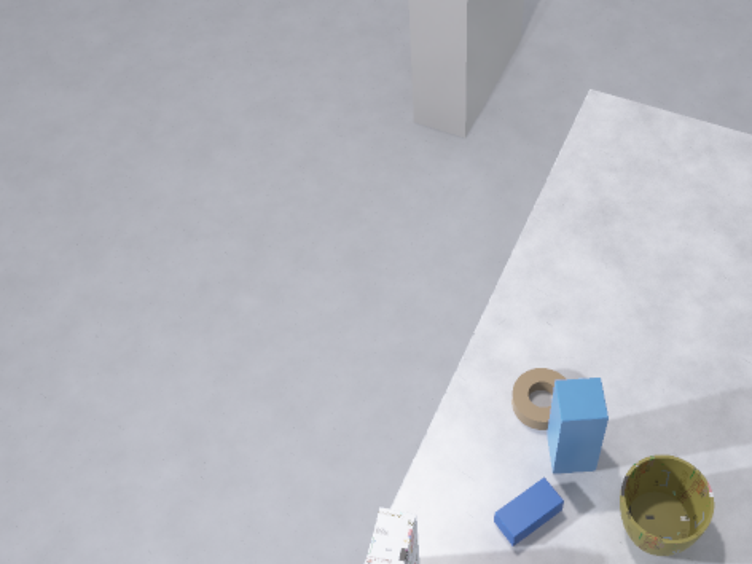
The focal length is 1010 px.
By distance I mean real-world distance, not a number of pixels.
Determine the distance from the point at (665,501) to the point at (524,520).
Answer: 15 centimeters.
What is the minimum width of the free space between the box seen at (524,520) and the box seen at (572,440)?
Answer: 2 centimeters.
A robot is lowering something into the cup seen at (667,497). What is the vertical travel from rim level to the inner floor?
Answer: 6 centimeters.
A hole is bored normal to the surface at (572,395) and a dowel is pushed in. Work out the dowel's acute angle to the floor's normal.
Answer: 0°.
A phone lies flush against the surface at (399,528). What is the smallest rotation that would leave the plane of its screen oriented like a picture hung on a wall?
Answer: 90°.
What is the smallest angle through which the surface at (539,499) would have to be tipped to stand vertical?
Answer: 90°.
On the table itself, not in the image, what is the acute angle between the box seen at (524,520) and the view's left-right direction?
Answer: 33°.
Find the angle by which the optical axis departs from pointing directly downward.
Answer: 36°.
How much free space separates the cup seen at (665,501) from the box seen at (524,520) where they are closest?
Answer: 6 centimeters.
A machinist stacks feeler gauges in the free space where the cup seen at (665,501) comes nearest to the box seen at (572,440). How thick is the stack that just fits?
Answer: 4 centimeters.
